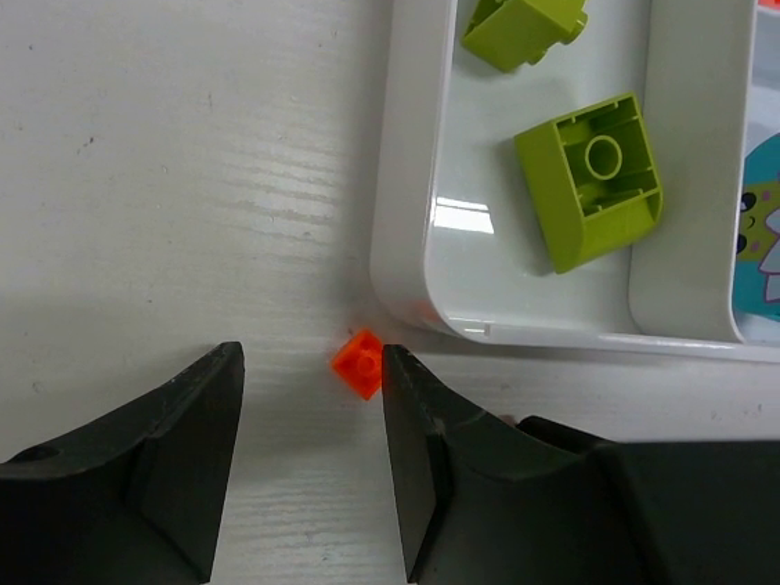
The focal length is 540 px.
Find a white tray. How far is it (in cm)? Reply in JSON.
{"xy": [462, 268], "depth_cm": 17.4}
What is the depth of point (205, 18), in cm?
15.2
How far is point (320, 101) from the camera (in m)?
0.16
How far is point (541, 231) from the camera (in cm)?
18.0
